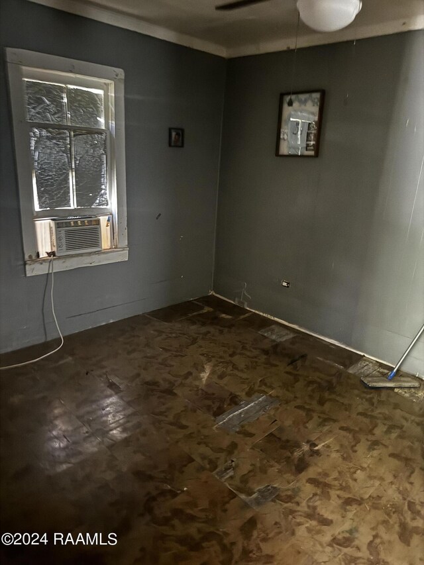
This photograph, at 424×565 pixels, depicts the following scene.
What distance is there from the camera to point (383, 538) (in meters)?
1.70

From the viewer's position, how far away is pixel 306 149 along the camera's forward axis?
10.7 ft

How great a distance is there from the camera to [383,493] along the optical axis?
1.92 meters

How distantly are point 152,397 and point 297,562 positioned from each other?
1.24 m

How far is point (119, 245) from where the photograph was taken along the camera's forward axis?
133 inches

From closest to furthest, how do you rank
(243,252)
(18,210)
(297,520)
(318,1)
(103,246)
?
1. (297,520)
2. (318,1)
3. (18,210)
4. (103,246)
5. (243,252)

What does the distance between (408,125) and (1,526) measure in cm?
321

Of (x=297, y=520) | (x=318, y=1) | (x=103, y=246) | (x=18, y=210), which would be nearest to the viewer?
(x=297, y=520)

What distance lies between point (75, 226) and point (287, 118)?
195 cm

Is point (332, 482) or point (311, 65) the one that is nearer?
point (332, 482)

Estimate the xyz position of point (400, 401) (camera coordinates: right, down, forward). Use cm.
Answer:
(124, 78, 263)

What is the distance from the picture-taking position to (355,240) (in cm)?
311

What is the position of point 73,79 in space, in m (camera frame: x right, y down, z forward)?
(-0.99, -1.45, 2.85)

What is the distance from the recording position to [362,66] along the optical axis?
2871mm

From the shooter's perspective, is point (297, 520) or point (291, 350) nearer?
point (297, 520)

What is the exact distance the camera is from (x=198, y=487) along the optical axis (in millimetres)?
1890

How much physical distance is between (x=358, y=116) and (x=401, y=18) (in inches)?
24.4

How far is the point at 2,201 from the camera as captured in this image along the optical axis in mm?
2682

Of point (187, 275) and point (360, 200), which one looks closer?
point (360, 200)

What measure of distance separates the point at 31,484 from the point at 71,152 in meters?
2.20

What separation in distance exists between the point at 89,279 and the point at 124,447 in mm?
1573

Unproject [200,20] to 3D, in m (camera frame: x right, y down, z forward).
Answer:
(-0.09, -1.93, 2.95)

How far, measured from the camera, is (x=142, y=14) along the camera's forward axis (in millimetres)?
2906
